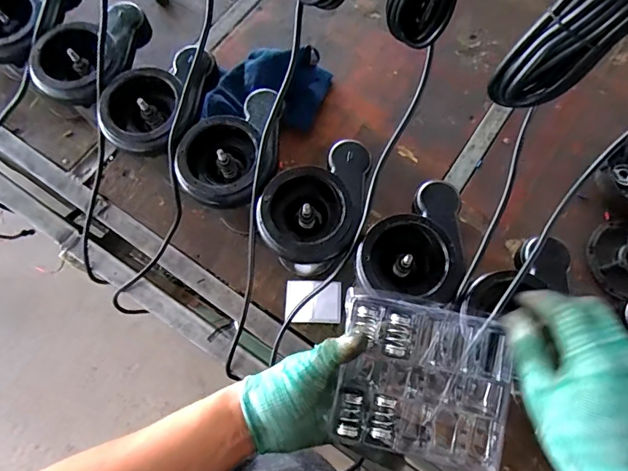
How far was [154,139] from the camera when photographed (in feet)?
1.76

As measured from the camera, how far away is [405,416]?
15.29 inches

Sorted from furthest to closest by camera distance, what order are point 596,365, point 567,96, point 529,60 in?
point 567,96
point 529,60
point 596,365

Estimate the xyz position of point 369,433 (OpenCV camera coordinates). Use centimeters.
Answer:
(5.1, 18.1, 38.4)

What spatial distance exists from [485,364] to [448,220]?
0.17 m

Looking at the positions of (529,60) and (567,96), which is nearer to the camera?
(529,60)

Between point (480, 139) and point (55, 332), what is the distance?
135.1cm

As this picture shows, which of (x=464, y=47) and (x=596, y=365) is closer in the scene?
(x=596, y=365)

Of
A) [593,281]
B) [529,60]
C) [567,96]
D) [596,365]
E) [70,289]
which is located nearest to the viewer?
[596,365]

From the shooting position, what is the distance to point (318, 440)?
1.335ft

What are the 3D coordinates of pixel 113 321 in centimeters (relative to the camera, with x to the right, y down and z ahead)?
(-61.8, 26.8, 133.2)

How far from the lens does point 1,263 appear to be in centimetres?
142.3

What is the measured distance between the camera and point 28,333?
1.37 metres

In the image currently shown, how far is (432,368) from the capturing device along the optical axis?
39.4 cm

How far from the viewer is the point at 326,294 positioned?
0.64 m

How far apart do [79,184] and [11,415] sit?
3.272 feet

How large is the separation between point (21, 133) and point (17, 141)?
1.6 centimetres

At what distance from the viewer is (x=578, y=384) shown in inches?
10.92

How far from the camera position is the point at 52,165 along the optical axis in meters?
0.75

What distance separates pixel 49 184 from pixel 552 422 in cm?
79.5

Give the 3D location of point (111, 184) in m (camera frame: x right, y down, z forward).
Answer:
(-0.342, -0.087, 0.728)

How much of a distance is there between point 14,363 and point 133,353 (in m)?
0.35
